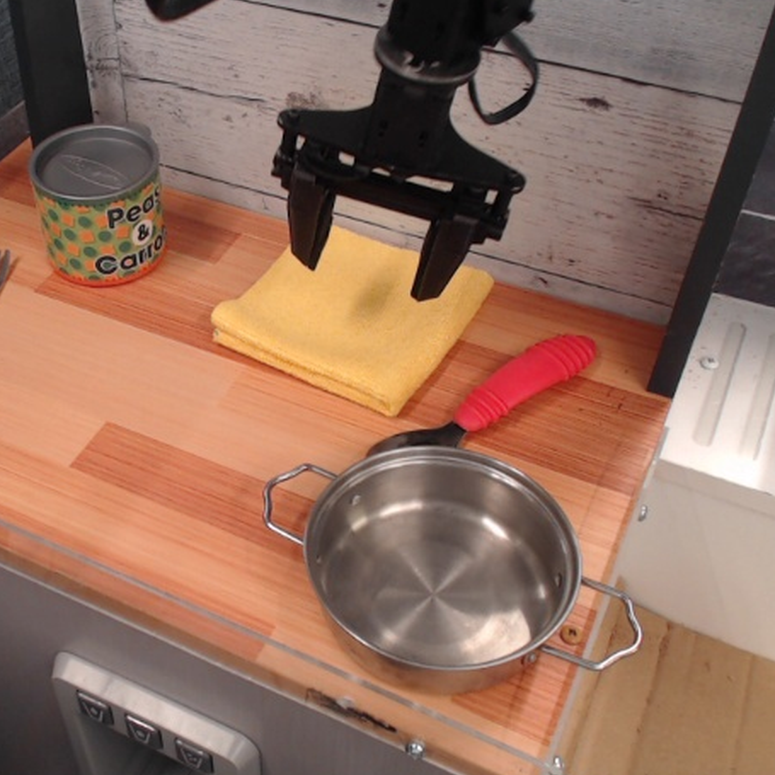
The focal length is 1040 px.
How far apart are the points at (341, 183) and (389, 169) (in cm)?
2.8
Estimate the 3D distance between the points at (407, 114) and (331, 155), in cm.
5.2
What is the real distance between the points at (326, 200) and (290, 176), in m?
0.022
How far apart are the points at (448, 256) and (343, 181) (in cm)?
5.5
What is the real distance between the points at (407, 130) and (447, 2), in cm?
5.5
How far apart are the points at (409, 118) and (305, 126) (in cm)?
4.6
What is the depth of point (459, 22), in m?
0.364
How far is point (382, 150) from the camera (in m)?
0.414
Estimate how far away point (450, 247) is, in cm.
43.4
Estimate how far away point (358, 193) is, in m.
0.440
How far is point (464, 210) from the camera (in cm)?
42.5
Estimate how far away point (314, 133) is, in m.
0.422
